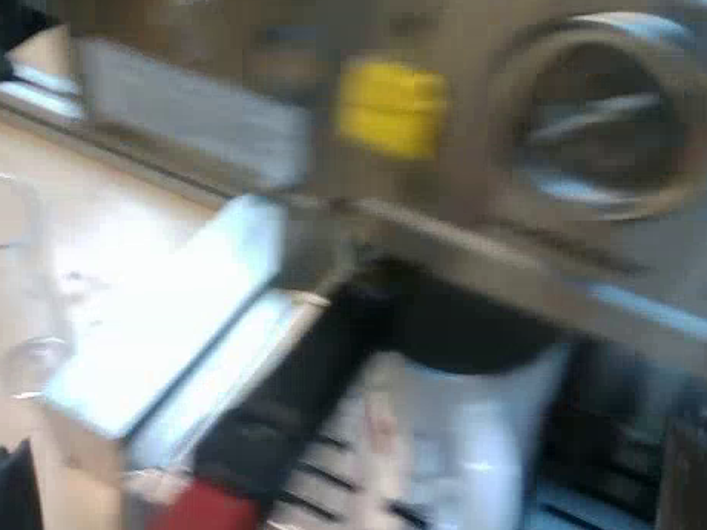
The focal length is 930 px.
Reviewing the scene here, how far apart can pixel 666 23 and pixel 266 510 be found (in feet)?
0.529

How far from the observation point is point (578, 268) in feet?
0.712

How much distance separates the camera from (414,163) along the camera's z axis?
0.220m

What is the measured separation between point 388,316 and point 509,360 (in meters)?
0.060

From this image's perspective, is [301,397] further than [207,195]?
No

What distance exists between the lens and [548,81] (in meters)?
0.190

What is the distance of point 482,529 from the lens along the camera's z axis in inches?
13.48

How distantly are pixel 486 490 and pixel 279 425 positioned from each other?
0.103 meters

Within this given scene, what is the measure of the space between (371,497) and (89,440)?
0.138 meters

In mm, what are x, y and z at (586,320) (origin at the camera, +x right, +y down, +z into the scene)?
(55, 13, 225)

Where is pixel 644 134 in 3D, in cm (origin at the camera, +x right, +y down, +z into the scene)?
(5.7, -2.6, 18.7)

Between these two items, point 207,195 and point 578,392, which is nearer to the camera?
point 578,392

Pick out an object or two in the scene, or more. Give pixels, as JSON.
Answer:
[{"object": "holder", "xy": [470, 328]}]

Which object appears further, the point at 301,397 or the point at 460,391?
the point at 460,391

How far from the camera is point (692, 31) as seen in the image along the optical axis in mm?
170

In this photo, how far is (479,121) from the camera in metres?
0.204

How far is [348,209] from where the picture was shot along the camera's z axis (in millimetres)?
240

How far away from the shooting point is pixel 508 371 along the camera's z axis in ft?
1.116
